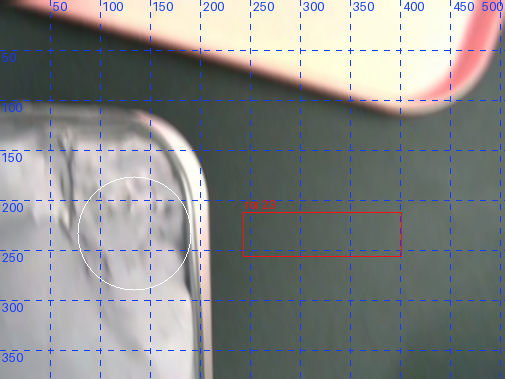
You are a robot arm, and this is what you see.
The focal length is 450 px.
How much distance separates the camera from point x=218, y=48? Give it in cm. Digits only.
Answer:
22.3
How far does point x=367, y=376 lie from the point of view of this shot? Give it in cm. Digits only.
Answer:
22.6
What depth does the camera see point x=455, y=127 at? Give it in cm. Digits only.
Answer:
22.5
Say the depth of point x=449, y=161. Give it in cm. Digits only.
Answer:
22.5
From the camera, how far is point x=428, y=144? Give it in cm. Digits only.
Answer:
22.5
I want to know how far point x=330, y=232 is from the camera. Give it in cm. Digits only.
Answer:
22.6
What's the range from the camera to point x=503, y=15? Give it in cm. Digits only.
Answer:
22.2
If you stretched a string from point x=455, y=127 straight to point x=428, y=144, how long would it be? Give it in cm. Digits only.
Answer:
1.4
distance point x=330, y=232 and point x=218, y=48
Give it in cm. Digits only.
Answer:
10.6
